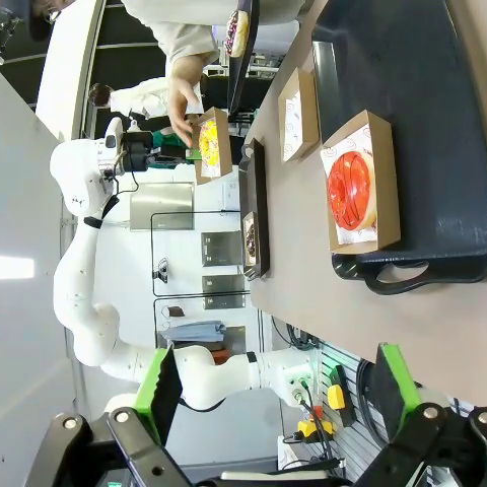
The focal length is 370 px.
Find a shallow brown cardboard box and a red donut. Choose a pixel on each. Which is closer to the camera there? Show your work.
Shallow brown cardboard box: pixel (301, 80), depth ≈ 57.3 cm
Red donut: pixel (351, 178), depth ≈ 39.2 cm
Depths: 39.2 < 57.3
Closer: red donut
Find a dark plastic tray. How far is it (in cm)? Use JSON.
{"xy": [390, 58], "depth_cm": 34.6}
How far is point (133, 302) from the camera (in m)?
4.101
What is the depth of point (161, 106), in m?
2.207
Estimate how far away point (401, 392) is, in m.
0.102
